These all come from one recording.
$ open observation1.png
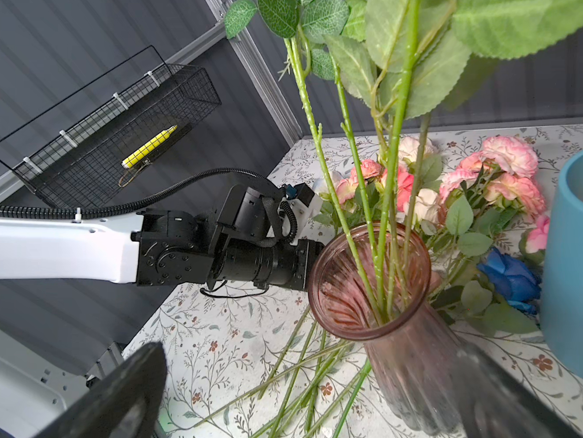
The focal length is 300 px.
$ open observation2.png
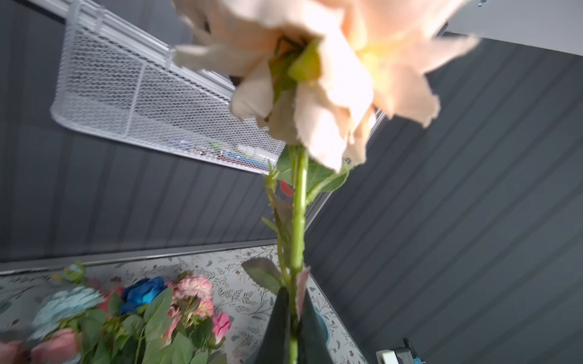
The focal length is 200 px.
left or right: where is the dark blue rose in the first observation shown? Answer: Right
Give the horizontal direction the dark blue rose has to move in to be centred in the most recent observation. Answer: Right
